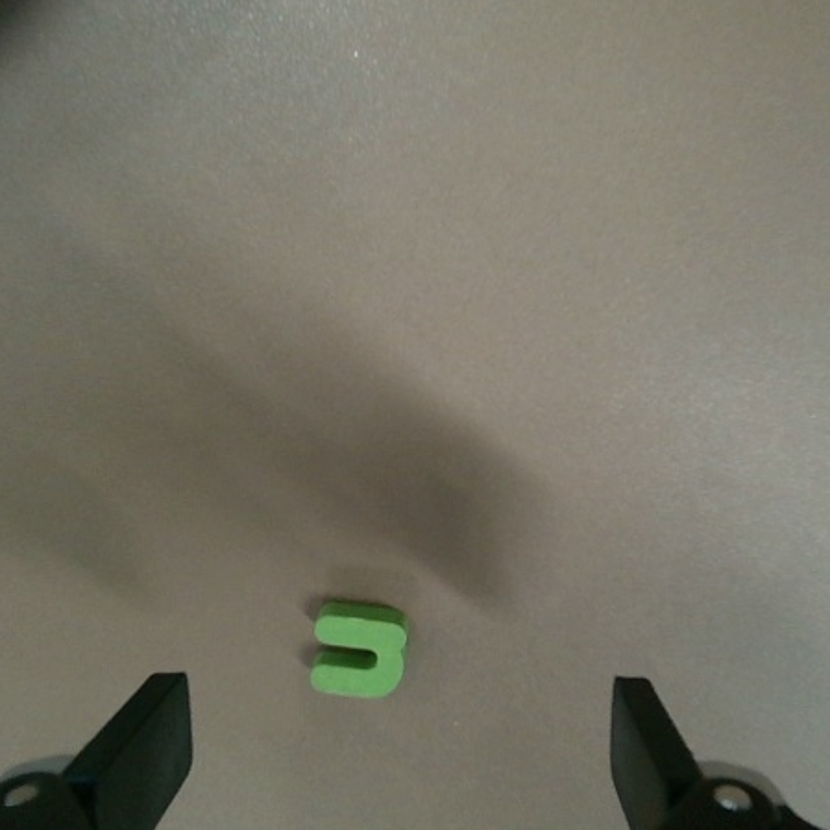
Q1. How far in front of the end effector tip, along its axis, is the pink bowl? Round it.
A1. No pink bowl in view

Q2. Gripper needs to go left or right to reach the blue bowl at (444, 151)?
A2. No blue bowl in this image

